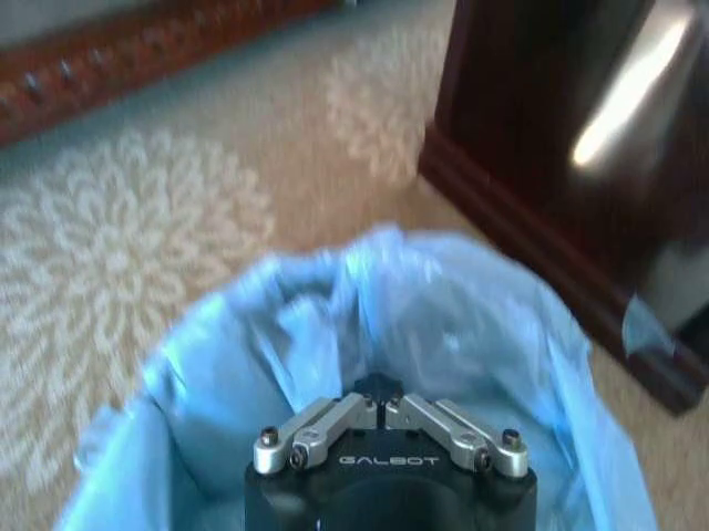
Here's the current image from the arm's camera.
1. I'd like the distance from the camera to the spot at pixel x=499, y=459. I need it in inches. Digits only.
4.8
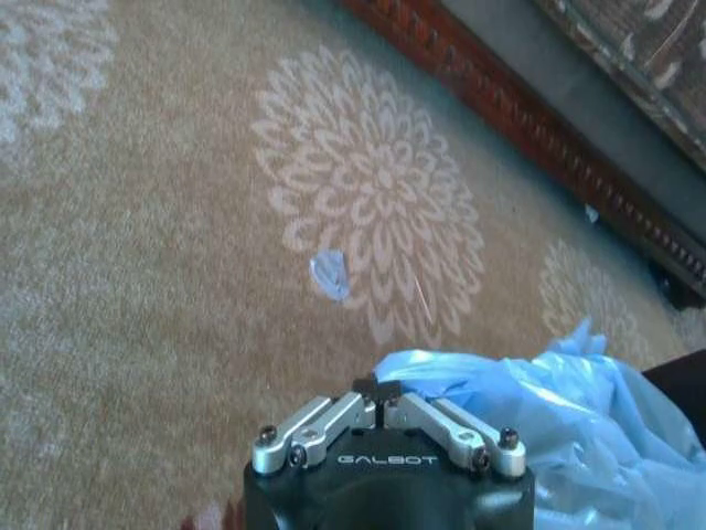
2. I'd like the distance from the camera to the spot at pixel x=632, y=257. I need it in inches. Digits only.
43.2
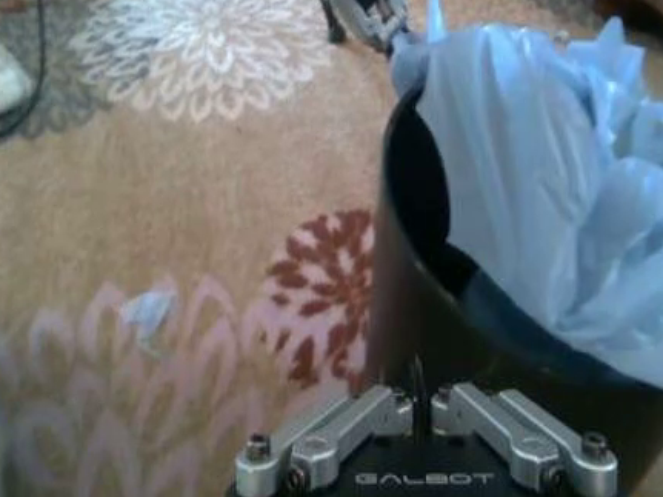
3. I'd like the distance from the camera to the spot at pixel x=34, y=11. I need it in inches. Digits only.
33.4
